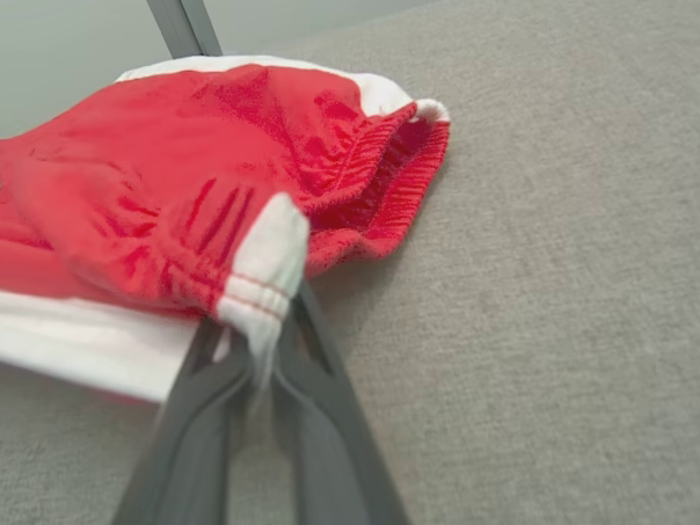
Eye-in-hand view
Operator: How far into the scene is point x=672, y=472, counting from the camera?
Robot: About 6.0 inches.
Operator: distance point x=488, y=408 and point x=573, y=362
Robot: About 1.1 inches apart.
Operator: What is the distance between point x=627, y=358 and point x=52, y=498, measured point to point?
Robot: Looks like 7.2 inches.
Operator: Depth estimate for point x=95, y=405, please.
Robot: It's about 7.5 inches away.
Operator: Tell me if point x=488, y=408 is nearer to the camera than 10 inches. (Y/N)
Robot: Y
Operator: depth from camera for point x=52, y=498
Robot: That's 6.8 inches.
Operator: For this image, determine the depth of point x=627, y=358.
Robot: The depth is 6.8 inches.
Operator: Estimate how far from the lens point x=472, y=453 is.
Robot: Around 6.4 inches.
